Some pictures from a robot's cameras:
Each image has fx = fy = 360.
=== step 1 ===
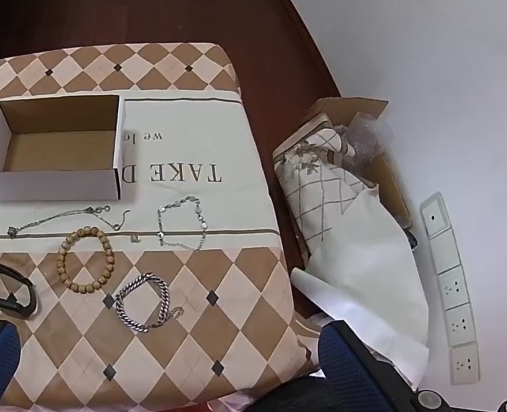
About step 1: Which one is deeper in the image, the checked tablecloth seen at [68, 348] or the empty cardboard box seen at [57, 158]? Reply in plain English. In terms of distance to the camera, between the empty cardboard box seen at [57, 158] and the checked tablecloth seen at [68, 348] the larger belongs to the empty cardboard box.
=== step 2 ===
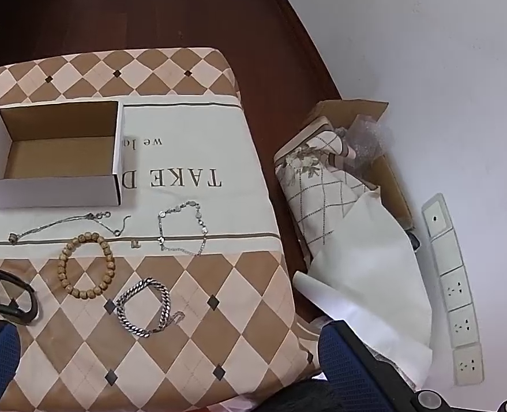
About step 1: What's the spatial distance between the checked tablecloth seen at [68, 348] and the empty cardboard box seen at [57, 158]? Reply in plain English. A straight line from the checked tablecloth seen at [68, 348] to the empty cardboard box seen at [57, 158] would be 25.9 centimetres long.
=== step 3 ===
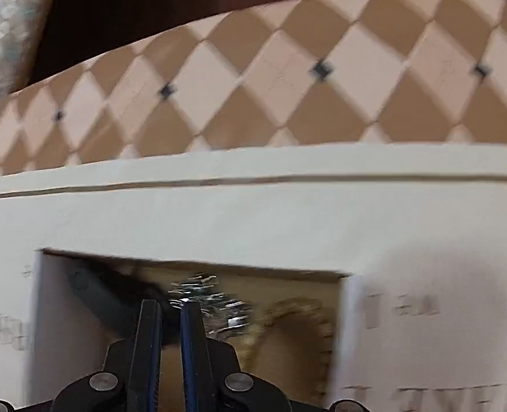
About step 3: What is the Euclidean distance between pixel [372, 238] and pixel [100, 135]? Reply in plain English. distance from pixel [372, 238] to pixel [100, 135] is roughly 22.6 centimetres
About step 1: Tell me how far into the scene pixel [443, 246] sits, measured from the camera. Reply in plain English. Pixel [443, 246] lies at roughly 77.7 centimetres from the camera.
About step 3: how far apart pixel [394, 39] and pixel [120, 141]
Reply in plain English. Taking depth into account, pixel [394, 39] and pixel [120, 141] are 22.7 centimetres apart.
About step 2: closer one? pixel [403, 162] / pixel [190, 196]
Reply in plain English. In the comparison between pixel [403, 162] and pixel [190, 196], the closer to the camera is pixel [190, 196].
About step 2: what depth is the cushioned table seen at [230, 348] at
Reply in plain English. The depth of the cushioned table seen at [230, 348] is 38.8 centimetres.
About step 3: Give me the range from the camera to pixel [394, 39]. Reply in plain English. Pixel [394, 39] lies at roughly 22.3 centimetres from the camera.
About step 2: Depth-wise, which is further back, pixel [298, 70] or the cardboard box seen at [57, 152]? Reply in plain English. Given pixel [298, 70] and the cardboard box seen at [57, 152], the farther one from the lens is pixel [298, 70].
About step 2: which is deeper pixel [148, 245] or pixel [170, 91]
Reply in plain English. Of pixel [148, 245] and pixel [170, 91], the more distant from the viewpoint is pixel [170, 91].
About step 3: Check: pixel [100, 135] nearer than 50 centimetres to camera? yes
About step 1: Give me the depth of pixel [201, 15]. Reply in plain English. From where the picture was taken, pixel [201, 15] is about 138.7 centimetres away.
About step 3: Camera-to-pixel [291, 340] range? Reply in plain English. From the lens, pixel [291, 340] is about 20.4 centimetres away.
